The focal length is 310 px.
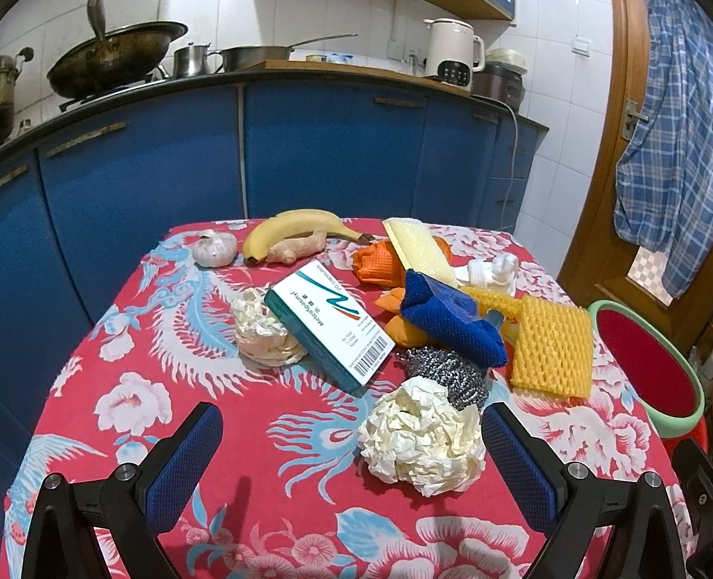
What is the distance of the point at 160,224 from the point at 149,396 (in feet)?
1.351

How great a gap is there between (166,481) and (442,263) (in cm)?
27.8

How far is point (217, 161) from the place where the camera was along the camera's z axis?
490 millimetres

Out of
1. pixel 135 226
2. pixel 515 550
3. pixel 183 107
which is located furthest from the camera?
pixel 135 226

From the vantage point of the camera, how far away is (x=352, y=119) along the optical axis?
601 mm

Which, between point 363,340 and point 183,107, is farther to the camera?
point 183,107

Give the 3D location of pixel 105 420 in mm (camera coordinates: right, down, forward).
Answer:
(-189, 93, 158)

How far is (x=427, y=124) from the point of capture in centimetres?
72.2

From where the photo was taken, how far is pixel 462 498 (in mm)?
144

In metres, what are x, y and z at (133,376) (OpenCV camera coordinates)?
(-0.183, 0.067, 0.196)

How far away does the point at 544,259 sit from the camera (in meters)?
1.276

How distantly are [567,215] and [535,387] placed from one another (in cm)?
127.9

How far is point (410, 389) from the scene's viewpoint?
5.92 inches

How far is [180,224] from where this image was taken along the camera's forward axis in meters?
0.504

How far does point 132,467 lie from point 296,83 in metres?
0.622

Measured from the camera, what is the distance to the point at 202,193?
1.648 feet

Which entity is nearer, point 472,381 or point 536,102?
point 472,381
